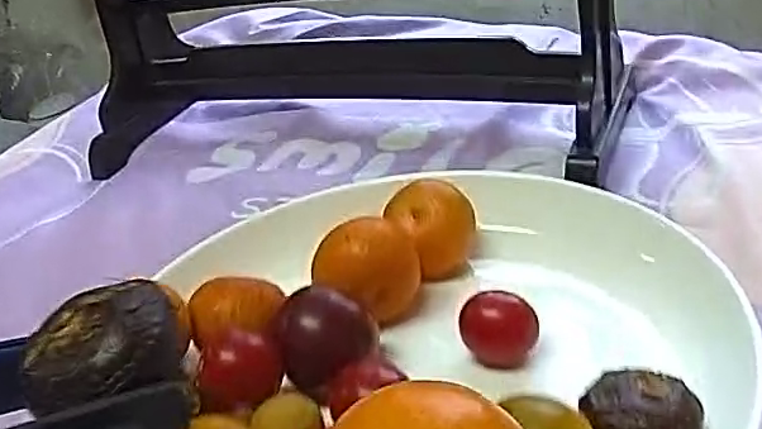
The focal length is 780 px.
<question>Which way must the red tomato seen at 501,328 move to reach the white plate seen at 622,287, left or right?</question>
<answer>Right.</answer>
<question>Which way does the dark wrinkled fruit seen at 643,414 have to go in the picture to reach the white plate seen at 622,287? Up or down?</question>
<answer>Up.</answer>
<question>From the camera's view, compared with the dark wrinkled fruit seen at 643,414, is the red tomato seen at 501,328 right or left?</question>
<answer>Left.</answer>
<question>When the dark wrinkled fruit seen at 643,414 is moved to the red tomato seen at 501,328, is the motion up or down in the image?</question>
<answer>Up.</answer>
